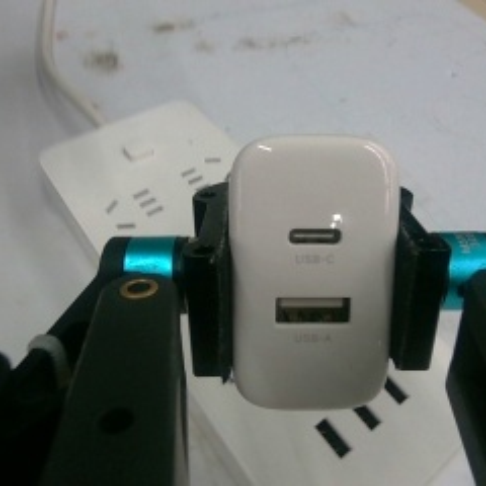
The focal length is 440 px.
What does the white charger measure across? -> Close to 3.4 centimetres.
Give the depth of the white charger relative to the camera. -> It's about 9.4 centimetres away.
Length of the white charger (longest side)? -> Roughly 6.0 centimetres at its longest.
